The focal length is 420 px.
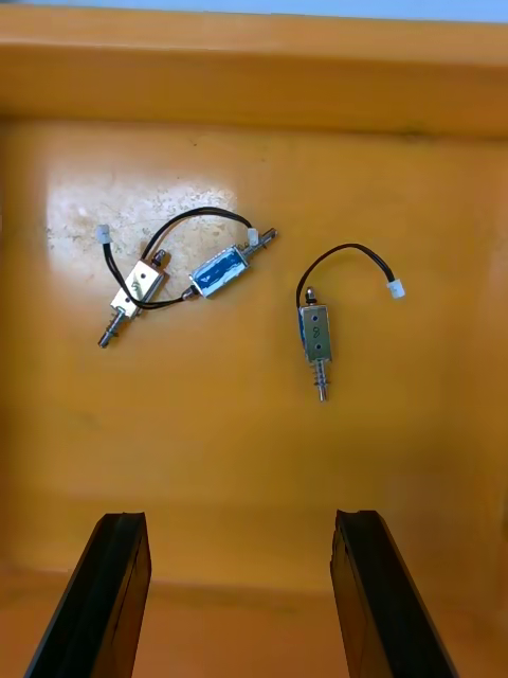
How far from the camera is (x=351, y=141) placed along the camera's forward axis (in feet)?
0.73

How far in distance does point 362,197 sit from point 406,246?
0.04 metres

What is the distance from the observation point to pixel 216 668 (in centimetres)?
20.2

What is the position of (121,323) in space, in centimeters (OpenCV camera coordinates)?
(-6.7, -0.3, 22.8)

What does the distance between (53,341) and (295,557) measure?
0.632 ft

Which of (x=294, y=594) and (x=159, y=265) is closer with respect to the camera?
(x=159, y=265)

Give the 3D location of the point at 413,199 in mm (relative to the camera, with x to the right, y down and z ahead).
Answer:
(92, -70, 225)

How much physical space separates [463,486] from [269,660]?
0.464ft

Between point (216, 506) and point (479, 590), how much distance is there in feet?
0.54

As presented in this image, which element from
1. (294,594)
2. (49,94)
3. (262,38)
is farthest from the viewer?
(294,594)

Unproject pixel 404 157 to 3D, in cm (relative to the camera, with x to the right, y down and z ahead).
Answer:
(8.7, -9.2, 22.3)

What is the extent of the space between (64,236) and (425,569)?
288 mm

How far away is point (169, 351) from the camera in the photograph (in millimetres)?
238

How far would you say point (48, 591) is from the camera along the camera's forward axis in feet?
0.80

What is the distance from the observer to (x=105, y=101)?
0.20 metres

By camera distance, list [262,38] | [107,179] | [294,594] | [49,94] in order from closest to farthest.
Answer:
[262,38], [49,94], [107,179], [294,594]

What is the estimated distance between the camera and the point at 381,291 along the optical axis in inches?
9.07

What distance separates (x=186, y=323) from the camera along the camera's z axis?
23.6 centimetres

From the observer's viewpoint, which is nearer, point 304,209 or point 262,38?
point 262,38

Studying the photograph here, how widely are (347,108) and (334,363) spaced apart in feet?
0.43

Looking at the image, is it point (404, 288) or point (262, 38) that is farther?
point (404, 288)

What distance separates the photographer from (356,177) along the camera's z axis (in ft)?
0.74

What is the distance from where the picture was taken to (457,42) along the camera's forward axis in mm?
154
